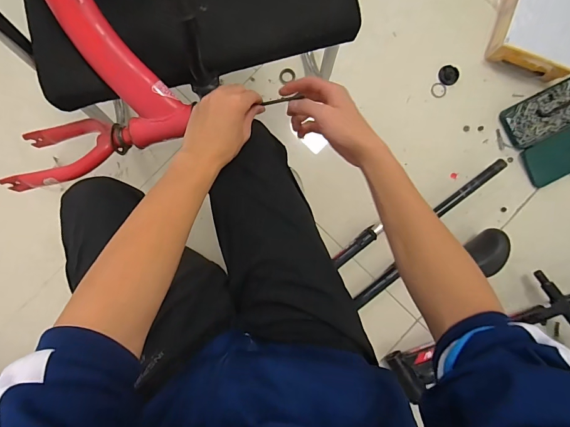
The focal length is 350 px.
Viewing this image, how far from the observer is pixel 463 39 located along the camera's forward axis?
993 mm

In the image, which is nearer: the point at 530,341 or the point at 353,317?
the point at 530,341

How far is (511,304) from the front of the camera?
110.4 centimetres

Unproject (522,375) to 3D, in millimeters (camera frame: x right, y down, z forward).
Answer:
(176, 121, 280)

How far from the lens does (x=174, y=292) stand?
50.0cm

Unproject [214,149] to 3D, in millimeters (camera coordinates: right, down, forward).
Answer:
(-82, -74, 395)

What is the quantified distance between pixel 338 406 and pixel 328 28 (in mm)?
501

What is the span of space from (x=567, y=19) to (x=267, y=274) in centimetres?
107.0

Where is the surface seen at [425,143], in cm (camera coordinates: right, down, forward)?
(39.2, -19.9, 100.4)

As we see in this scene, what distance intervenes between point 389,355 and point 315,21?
0.838 m

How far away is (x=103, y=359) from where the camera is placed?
0.261m

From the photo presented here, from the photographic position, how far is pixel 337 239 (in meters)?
1.025

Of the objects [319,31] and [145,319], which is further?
[319,31]

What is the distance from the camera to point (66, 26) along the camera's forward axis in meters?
0.440

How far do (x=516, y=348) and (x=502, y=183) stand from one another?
0.826 metres

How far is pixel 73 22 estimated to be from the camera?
0.437 m

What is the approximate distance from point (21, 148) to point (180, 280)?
721 mm

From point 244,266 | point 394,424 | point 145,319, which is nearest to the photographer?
point 145,319

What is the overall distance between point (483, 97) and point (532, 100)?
0.134 metres

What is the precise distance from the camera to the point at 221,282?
0.525 meters

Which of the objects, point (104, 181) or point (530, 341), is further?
point (104, 181)

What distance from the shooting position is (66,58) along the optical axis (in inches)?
18.22

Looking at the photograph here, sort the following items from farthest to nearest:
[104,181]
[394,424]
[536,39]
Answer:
[536,39] → [104,181] → [394,424]
